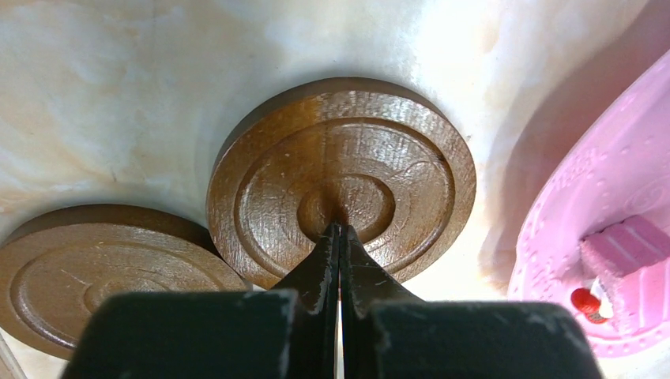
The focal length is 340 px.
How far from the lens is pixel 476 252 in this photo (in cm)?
18.2

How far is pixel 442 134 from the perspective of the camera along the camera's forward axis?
0.126m

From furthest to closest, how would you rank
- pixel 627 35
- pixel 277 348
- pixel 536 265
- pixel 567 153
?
pixel 536 265, pixel 567 153, pixel 627 35, pixel 277 348

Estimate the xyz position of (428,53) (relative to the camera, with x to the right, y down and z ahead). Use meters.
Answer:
(0.030, -0.046, 0.115)

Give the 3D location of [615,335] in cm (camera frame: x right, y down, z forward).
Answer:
(15.9, 8.5, 19.6)

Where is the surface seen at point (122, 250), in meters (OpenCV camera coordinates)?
(-0.088, 0.025, 0.137)

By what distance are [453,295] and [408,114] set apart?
0.130 meters

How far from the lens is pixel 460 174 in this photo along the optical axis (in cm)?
13.8

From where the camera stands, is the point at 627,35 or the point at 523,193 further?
the point at 523,193

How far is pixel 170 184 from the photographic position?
13.2cm

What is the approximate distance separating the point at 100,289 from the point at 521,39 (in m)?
0.198

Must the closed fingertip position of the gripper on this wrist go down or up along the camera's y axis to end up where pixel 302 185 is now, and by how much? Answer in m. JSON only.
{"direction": "up", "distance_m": 0.021}

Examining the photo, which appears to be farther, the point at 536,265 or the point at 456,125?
the point at 536,265

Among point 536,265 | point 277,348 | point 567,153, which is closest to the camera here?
point 277,348

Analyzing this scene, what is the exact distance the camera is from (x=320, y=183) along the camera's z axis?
0.440 feet

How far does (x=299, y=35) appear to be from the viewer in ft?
0.347

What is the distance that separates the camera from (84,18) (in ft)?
0.313

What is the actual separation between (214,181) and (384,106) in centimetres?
6.7

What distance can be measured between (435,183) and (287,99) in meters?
0.068

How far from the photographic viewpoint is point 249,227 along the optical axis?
139 millimetres

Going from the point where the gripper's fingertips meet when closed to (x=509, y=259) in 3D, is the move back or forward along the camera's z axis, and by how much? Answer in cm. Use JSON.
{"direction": "forward", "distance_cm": 4.1}

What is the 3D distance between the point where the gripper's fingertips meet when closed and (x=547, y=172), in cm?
9.9

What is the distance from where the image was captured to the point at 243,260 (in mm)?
146

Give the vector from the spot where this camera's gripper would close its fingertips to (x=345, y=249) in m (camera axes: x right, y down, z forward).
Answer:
(0.002, 0.000, -0.037)

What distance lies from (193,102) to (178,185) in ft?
0.118

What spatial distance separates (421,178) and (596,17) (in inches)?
3.15

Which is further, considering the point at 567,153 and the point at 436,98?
the point at 567,153
